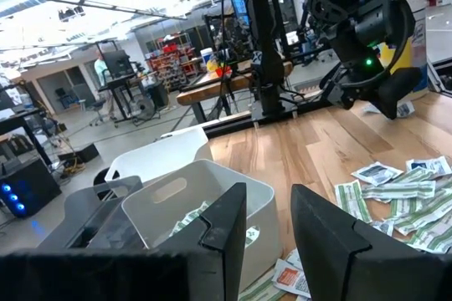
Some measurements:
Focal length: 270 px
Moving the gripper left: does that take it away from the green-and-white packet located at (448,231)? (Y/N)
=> Y
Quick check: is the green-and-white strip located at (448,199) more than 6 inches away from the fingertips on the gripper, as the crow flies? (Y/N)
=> Y
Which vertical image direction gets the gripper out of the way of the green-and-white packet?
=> up
